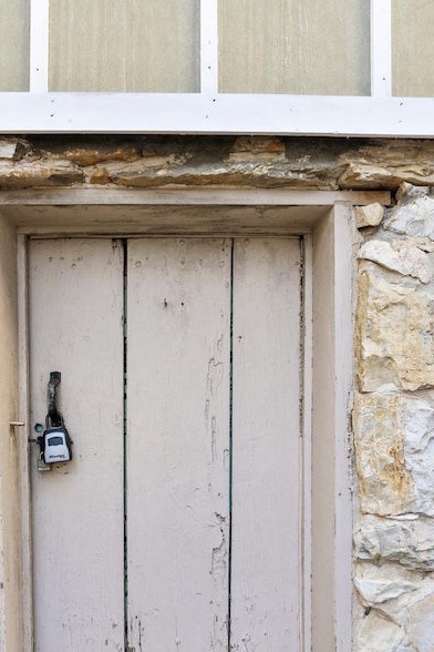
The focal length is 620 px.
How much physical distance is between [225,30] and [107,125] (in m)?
0.41

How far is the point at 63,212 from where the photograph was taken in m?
1.73

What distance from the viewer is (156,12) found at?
1663 mm

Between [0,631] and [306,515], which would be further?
[306,515]

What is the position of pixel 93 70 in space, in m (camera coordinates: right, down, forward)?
(-0.32, -0.66, 1.64)

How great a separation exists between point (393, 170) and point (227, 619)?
1.40 m

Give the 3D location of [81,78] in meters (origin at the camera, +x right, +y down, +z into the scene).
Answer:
(-0.36, -0.64, 1.64)

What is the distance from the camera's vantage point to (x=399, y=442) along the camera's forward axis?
164 centimetres

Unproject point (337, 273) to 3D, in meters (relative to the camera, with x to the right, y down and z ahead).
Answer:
(0.32, -0.14, 1.72)

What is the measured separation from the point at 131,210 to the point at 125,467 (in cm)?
77

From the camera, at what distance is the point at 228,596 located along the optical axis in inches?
74.1

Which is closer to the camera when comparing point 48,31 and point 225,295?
point 48,31

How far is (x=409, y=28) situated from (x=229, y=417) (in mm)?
1167

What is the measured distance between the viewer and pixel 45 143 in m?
1.61

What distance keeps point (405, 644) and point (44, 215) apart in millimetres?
1527

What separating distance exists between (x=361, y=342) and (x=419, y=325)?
15 cm

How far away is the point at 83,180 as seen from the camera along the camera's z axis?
165cm

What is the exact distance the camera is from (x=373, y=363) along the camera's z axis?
1.66m

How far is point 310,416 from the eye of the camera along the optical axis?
1902 mm

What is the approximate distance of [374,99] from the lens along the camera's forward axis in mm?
1661
